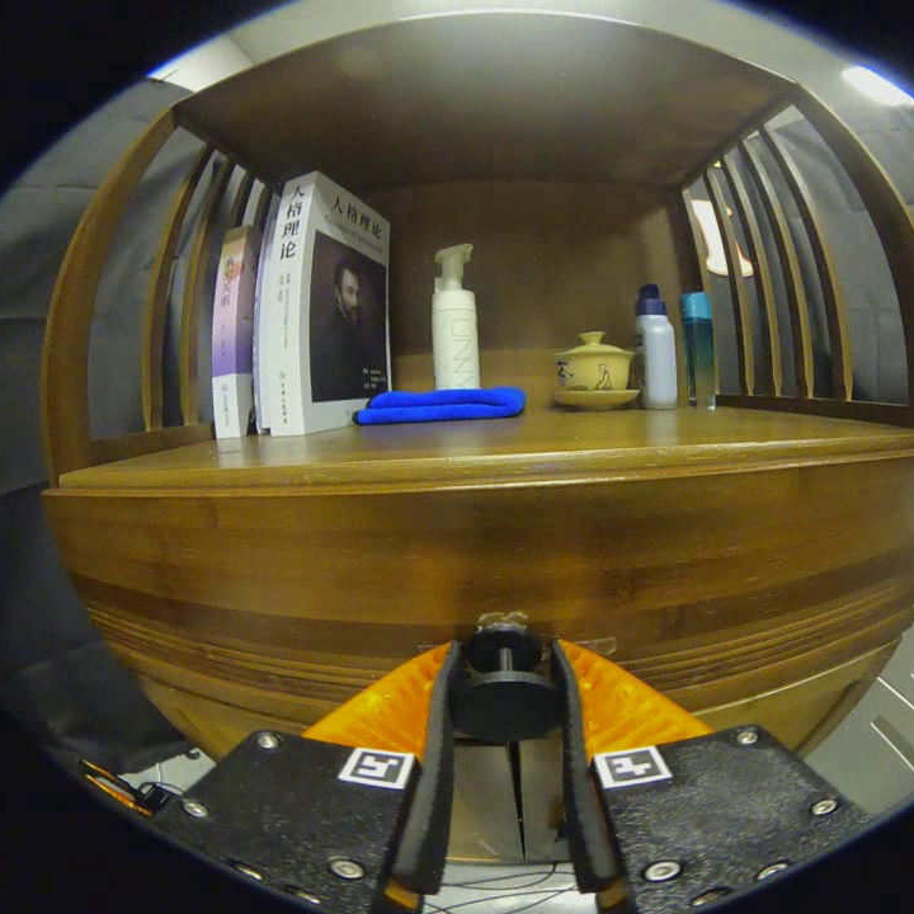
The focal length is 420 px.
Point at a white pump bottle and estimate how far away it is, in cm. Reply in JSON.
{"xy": [453, 325], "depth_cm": 36.0}
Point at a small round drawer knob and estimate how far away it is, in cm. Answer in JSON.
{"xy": [505, 700], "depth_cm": 10.7}
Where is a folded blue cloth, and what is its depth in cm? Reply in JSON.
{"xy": [442, 405], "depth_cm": 33.7}
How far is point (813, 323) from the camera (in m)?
0.261
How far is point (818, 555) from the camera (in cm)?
14.1
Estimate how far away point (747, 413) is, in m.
0.322
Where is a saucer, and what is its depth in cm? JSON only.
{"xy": [598, 401], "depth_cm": 36.2}
